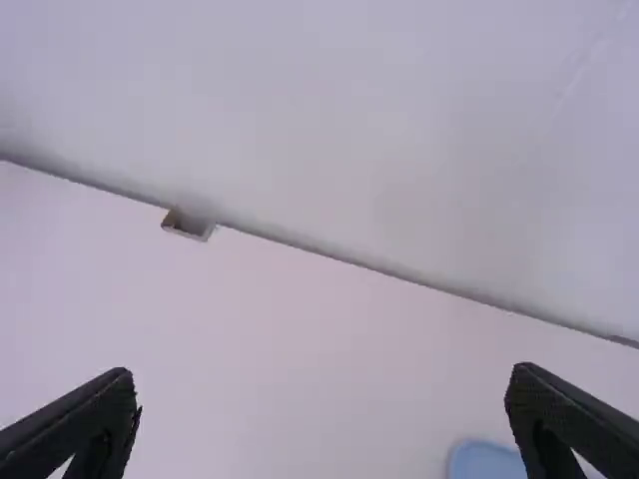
At what distance from the camera does the spot at pixel column 518, row 198 appear? 37.4 cm.
Looking at this photo, is the spot at pixel column 264, row 20 farther from the camera than the spot at pixel column 376, row 152? Nope.
Is the spot at pixel column 268, row 271 nearer to the camera than the spot at pixel column 620, row 451, or the other way round? The spot at pixel column 620, row 451.
So how far away from us is the spot at pixel column 107, row 60 in this picture? 38.1 cm.
Does the spot at pixel column 448, row 311 lie beyond 80 cm of the camera? Nope.
